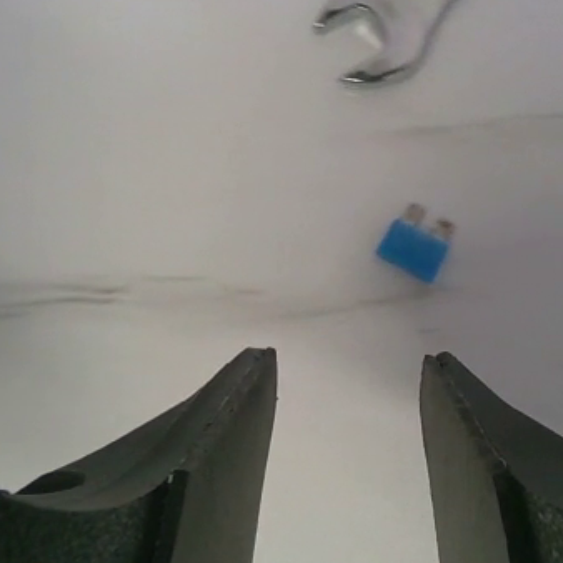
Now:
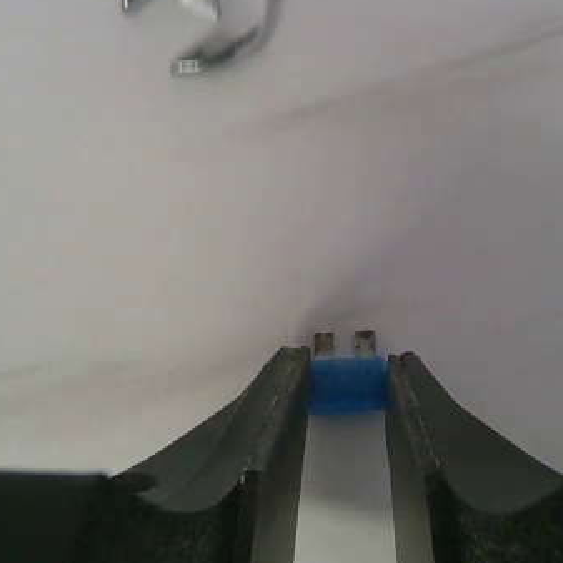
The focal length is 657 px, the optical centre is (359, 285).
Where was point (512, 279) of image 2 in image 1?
out of view
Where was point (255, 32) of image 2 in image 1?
[409, 64]
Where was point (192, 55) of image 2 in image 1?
[357, 73]
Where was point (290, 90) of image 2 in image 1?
[425, 112]
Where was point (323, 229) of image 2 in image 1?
[428, 221]
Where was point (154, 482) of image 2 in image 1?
on the gripper
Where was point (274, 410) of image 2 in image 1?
on the gripper
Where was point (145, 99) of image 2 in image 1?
[316, 98]
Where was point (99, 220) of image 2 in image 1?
[262, 181]
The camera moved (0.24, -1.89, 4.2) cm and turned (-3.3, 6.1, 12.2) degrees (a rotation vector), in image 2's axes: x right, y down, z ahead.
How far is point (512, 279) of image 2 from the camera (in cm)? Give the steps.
In image 1: out of view, so can't triangulate
Depth ≈ 15.4 cm
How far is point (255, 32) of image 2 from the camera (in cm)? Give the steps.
In image 1: (409, 64)
Lens distortion: small
Corrected for the turn = (409, 64) rotated by (3.3, -6.1, -12.2) degrees = (287, 23)
Parallax in x = 287 - 255 = 32 px
Pixels from centre = 287 - 359 = -72 px
Depth = (focal length * move right - pixels from centre * move ahead) / parallax = (657 * 0.24 - (-72) * 4.2) / 32 = (157.68 - (-302.4)) / 32 = 460.08 / 32 = 14.4 cm
